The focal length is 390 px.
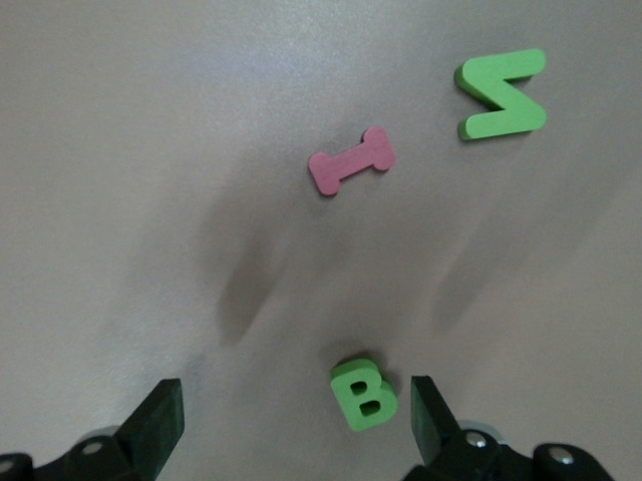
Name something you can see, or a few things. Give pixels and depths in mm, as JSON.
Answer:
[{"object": "green letter", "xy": [502, 95], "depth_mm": 147}]

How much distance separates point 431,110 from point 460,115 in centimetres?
1.2

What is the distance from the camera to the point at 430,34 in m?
0.148

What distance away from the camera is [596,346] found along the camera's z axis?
0.182m

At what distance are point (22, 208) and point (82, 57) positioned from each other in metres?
0.066

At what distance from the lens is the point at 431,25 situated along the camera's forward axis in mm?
147

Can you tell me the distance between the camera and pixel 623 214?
0.548 feet

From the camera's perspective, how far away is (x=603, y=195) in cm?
16.5

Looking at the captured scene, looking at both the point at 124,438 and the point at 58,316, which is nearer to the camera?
the point at 124,438

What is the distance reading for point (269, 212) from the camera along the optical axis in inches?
6.35

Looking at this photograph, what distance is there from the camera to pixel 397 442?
190 mm

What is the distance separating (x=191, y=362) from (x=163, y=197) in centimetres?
7.5

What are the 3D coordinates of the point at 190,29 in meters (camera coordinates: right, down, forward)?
(-0.050, -0.080, 0.144)

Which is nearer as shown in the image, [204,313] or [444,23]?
[444,23]

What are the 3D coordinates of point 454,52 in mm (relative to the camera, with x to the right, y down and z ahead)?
(51, -74, 149)

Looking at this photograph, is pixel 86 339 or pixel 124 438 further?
pixel 86 339

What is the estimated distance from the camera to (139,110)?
150 mm

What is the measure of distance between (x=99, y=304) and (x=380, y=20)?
16.4cm
